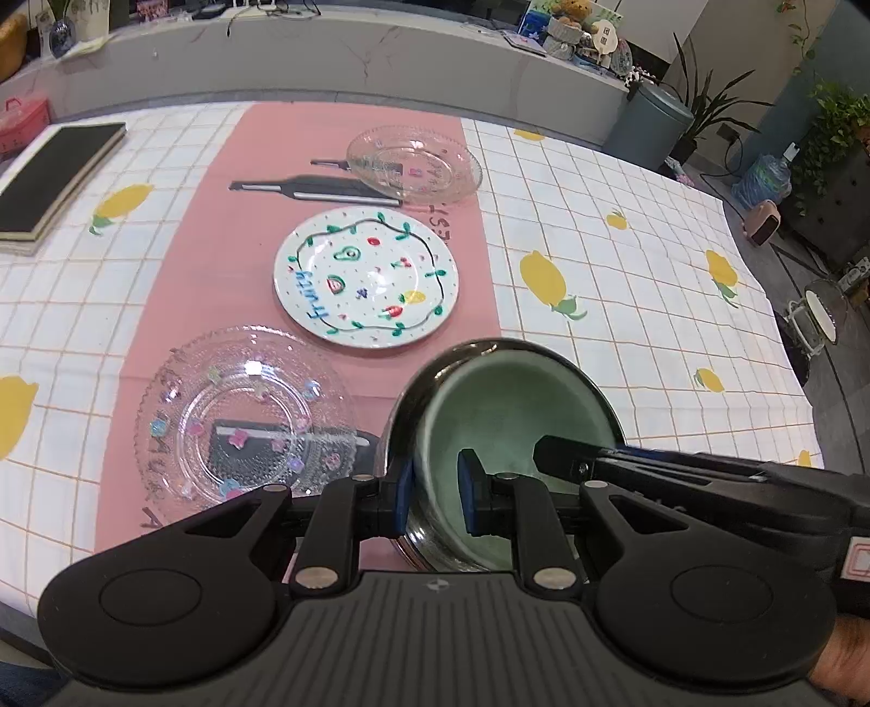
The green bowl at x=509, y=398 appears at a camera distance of 19 cm.
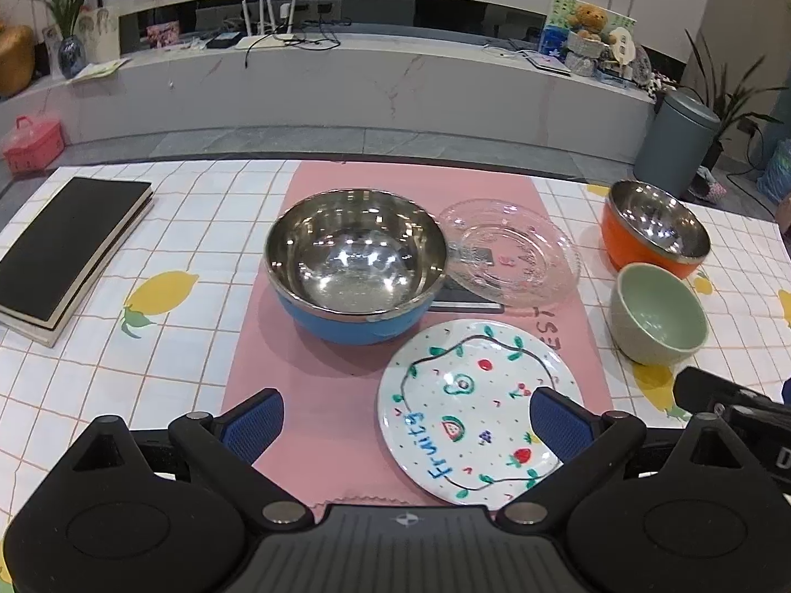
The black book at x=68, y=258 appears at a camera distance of 31 cm.
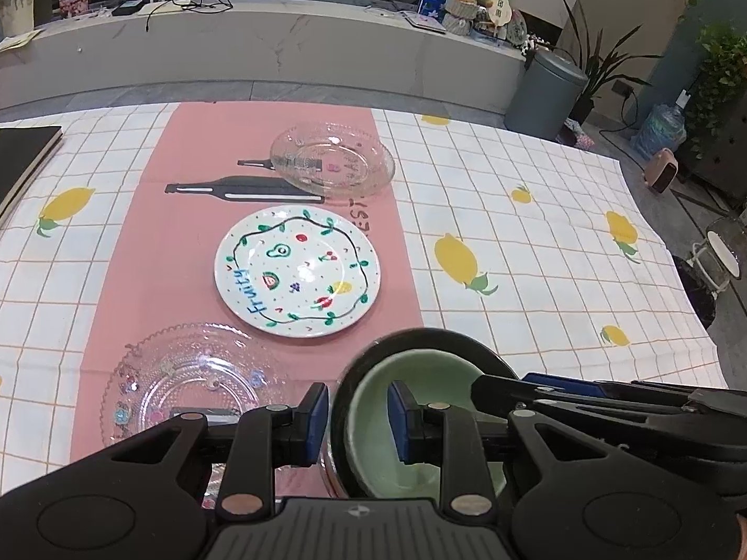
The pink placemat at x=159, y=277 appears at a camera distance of 33 cm.
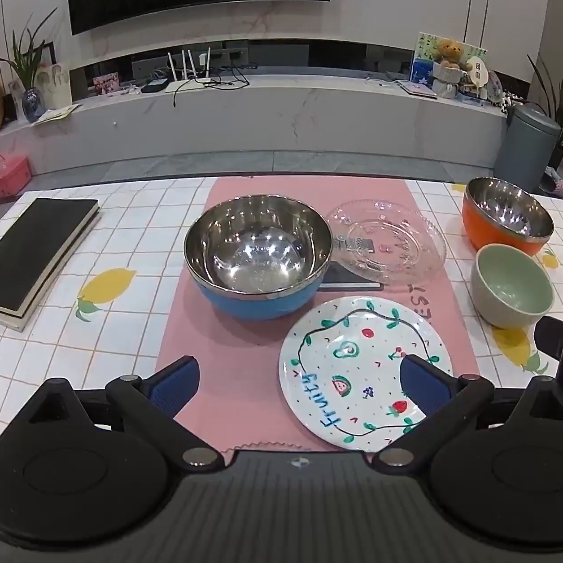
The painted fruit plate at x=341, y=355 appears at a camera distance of 29 cm.
